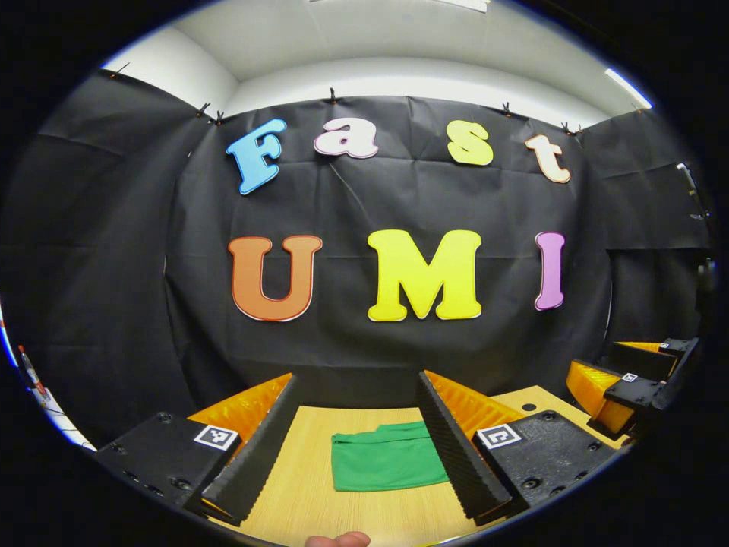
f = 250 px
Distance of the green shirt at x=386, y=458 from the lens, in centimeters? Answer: 39.5 cm.
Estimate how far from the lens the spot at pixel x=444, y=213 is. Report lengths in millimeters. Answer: 703 mm.
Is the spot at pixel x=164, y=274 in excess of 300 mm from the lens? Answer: Yes.
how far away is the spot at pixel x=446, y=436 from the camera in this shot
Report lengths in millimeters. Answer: 77 mm.
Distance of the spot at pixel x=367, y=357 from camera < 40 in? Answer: Yes.
